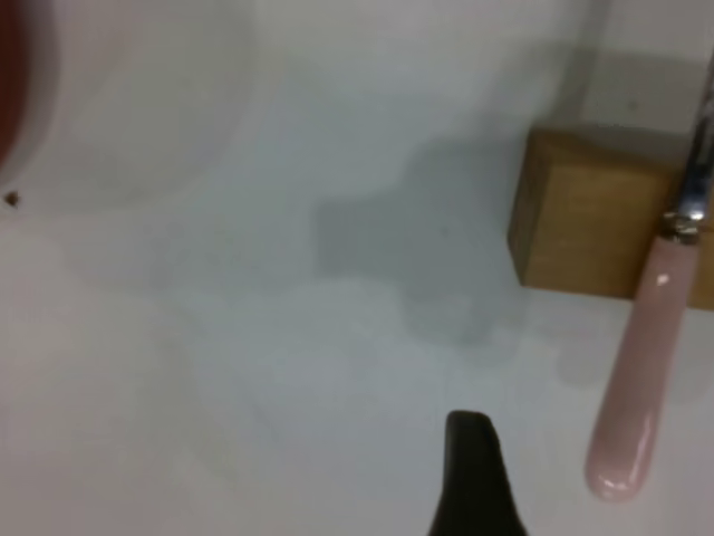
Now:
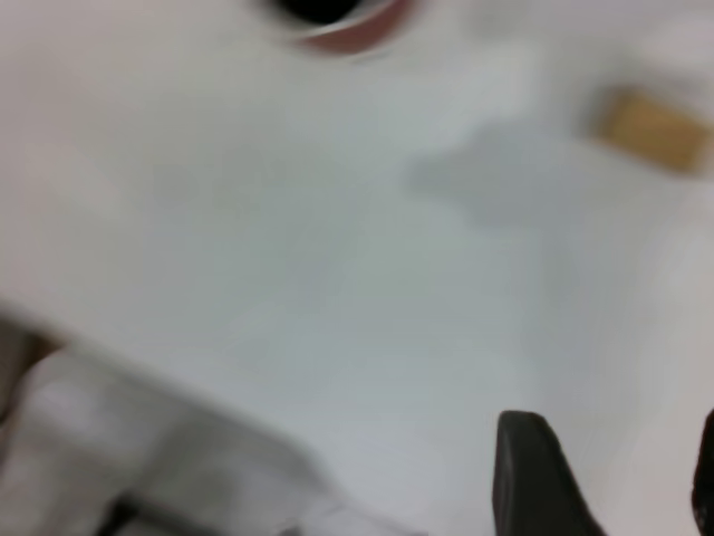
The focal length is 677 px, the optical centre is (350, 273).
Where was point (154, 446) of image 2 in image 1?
out of view
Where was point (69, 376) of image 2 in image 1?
out of view
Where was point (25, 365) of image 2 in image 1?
out of view
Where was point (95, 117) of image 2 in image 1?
out of view
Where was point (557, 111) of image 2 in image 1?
[445, 192]
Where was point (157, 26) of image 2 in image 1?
out of view
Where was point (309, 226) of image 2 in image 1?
[77, 474]
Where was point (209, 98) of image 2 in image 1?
out of view
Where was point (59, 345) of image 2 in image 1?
out of view
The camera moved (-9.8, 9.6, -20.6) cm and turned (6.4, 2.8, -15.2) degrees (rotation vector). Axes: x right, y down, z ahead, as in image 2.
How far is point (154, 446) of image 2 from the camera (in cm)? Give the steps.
In image 1: out of view, so can't triangulate
Depth ≈ 49.6 cm
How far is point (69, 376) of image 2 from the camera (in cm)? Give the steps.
In image 1: out of view, so can't triangulate
Depth ≈ 49.2 cm
